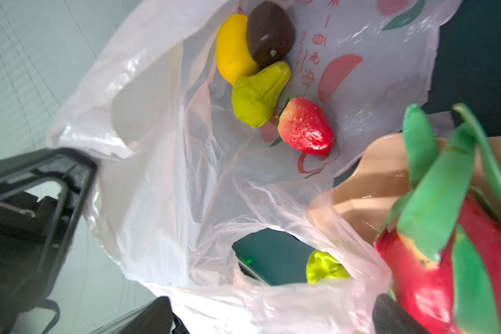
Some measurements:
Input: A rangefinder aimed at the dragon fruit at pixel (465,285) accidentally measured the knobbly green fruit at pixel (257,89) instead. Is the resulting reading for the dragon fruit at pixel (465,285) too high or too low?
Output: too high
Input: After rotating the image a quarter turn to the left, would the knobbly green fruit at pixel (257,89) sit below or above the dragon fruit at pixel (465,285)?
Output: below
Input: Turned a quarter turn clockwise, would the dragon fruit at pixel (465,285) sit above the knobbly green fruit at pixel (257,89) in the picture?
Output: no
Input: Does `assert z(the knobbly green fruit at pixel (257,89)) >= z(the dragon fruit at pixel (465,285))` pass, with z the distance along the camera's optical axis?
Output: yes
